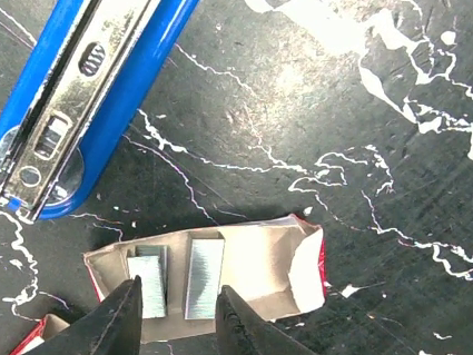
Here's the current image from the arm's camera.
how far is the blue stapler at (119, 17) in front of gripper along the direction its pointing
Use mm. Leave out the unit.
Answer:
32
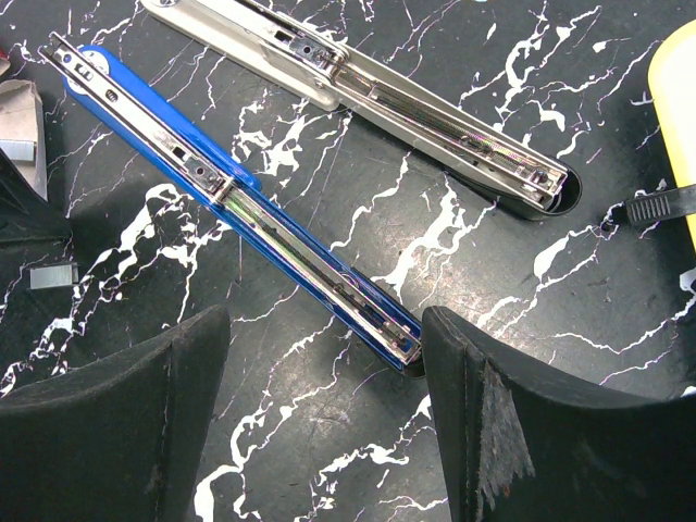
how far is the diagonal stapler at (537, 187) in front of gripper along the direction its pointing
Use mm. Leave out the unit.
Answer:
77
